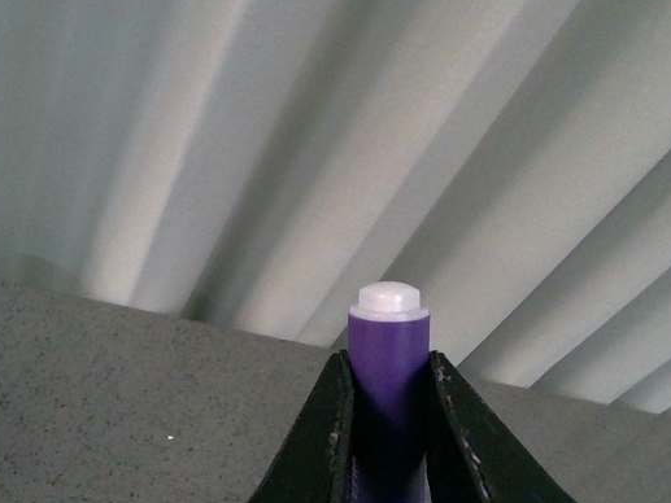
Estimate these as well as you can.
Distance between point x=79, y=419 and point x=509, y=176 please
1: 38.6cm
2: 73.8cm
3: 20.2cm

1

Distance between point x=561, y=90 and point x=168, y=405 please
1: 39.4cm
2: 60.8cm

1

Distance between point x=79, y=193 and point x=382, y=20 please
1: 42.3cm
2: 26.6cm

2

